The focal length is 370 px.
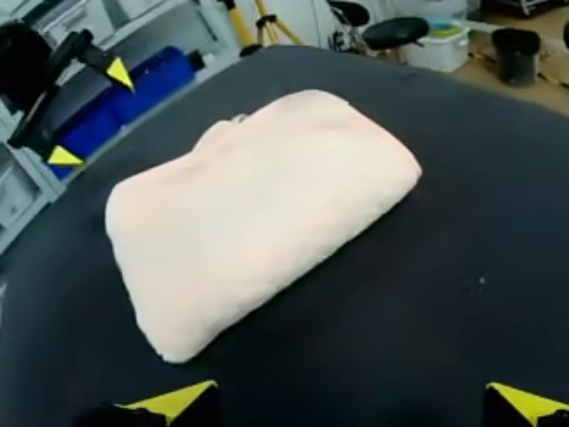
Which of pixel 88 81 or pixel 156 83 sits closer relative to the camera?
pixel 156 83

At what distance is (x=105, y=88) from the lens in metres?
1.995

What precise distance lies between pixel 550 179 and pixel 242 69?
587 mm

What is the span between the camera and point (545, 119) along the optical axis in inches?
10.05

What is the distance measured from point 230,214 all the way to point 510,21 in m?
3.168

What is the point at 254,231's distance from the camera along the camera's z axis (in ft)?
0.741

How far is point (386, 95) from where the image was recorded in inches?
14.85

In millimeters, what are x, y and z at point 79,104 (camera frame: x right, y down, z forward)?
(-1282, -698, 1961)

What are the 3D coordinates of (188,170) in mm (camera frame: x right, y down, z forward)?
(-78, -36, 292)

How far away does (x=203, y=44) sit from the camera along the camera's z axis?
2.184 m

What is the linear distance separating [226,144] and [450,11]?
275.1 centimetres

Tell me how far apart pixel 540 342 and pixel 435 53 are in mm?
2134

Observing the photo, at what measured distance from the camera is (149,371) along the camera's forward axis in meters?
0.246

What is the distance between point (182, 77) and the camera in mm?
1745

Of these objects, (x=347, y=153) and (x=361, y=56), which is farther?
(x=361, y=56)

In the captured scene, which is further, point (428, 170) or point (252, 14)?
point (252, 14)

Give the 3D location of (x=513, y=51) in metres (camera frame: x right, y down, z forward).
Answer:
(1.111, -0.886, 1.500)

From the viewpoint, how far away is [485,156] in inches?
9.97

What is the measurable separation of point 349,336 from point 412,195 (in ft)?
0.382

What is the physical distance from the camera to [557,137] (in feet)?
0.773

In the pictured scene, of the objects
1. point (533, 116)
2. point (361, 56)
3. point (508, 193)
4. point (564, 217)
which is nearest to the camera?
point (564, 217)

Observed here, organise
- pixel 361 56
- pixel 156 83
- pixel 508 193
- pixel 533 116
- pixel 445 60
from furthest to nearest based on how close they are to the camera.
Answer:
pixel 445 60 > pixel 156 83 > pixel 361 56 > pixel 533 116 > pixel 508 193

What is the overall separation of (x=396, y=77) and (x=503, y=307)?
315mm
